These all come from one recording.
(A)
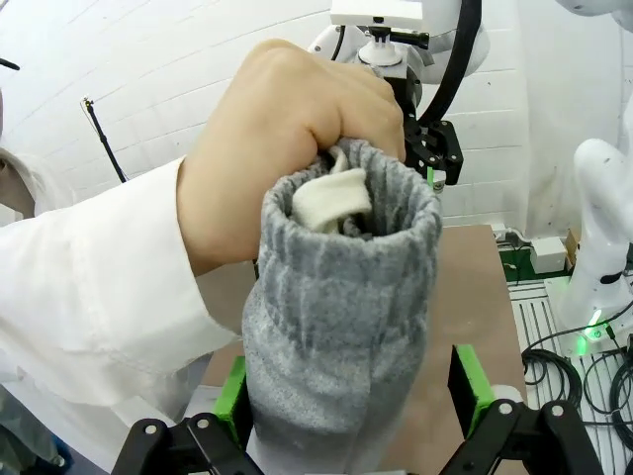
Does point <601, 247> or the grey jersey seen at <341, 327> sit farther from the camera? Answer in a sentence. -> Of the pair point <601, 247> and the grey jersey seen at <341, 327>, the one farther out is point <601, 247>.
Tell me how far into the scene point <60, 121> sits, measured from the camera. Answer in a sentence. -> In camera coordinates, point <60, 121> has a depth of 2004mm.
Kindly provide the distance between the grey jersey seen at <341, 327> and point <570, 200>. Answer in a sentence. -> The distance separating the grey jersey seen at <341, 327> and point <570, 200> is roughly 2000mm.
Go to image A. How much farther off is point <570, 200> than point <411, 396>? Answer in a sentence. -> Measured from the camera, point <570, 200> sits behind point <411, 396> by 1026mm.
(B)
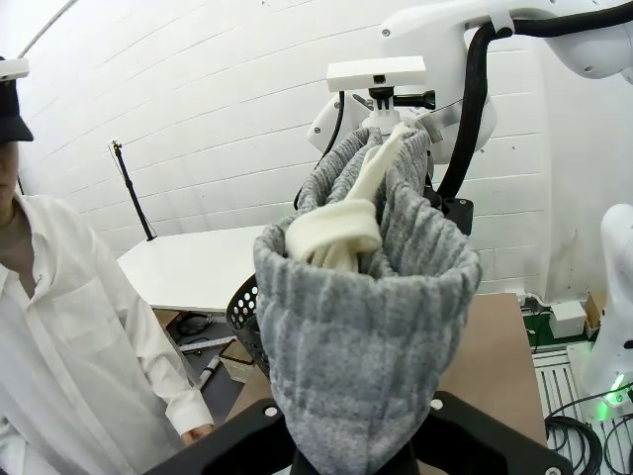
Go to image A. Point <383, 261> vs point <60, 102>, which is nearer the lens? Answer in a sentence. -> When point <383, 261> and point <60, 102> are compared by distance to the camera, the closer is point <383, 261>.
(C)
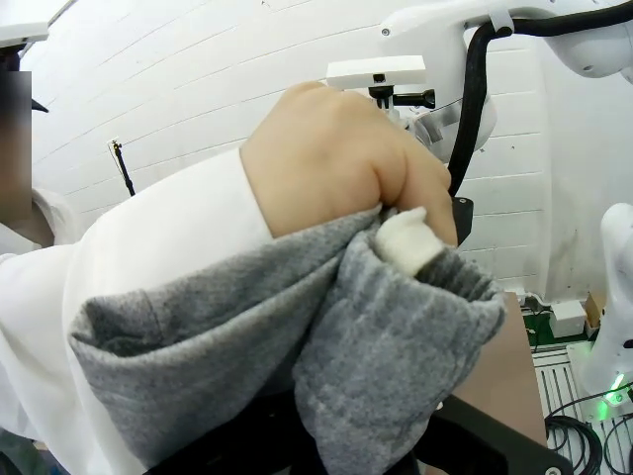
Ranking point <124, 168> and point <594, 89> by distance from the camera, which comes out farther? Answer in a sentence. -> Of the pair point <124, 168> and point <594, 89>, the one farther out is point <124, 168>.
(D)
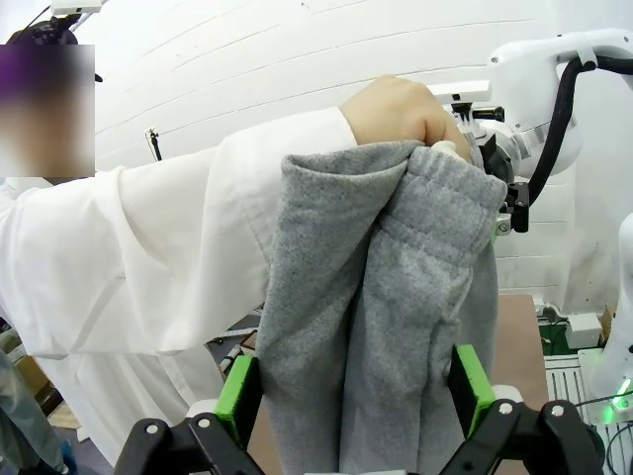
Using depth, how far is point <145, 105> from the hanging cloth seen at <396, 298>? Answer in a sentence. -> From point <145, 105> to the hanging cloth seen at <396, 298> it is 2510mm.
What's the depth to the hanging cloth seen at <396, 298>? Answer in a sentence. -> The hanging cloth seen at <396, 298> sits 125mm from the camera.
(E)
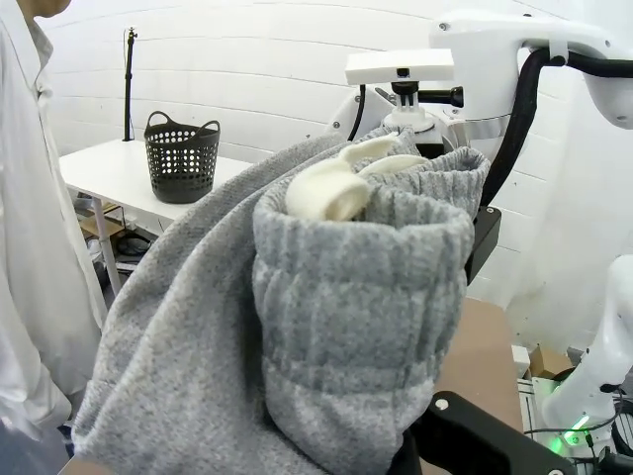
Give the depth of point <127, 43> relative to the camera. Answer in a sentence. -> The depth of point <127, 43> is 1359mm.
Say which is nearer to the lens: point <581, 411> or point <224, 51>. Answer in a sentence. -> Between point <224, 51> and point <581, 411>, the nearer to the camera turns out to be point <581, 411>.
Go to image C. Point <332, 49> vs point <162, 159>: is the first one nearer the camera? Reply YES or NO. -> YES.
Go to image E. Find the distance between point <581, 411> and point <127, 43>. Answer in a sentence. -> The direct distance between point <581, 411> and point <127, 43> works out to 2113mm.
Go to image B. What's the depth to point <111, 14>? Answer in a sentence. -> Along the camera's viewing axis, point <111, 14> is 1646mm out.
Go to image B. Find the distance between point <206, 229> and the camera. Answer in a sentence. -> The scene depth at point <206, 229> is 2153mm.
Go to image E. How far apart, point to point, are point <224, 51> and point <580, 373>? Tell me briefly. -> Straight-line distance, point <224, 51> to point <580, 373>: 1977mm.
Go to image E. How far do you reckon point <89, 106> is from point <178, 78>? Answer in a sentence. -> Measured in 3D, the distance from point <89, 106> to point <178, 78> is 840mm.
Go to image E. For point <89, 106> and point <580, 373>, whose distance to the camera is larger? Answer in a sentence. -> Of point <89, 106> and point <580, 373>, the one with the larger depth is point <89, 106>.
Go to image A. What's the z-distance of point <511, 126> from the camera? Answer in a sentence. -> Point <511, 126> sits 1501mm from the camera.
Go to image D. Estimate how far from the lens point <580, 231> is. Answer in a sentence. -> The estimated depth of point <580, 231> from the camera is 1427mm.
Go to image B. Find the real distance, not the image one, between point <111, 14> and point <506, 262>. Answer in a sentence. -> Point <111, 14> and point <506, 262> are 2771mm apart.
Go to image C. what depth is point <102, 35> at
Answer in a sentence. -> From where the picture was taken, point <102, 35> is about 1720mm away.
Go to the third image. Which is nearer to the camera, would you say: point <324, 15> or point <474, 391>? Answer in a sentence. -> In the depth comparison of point <324, 15> and point <474, 391>, the closer one is point <474, 391>.
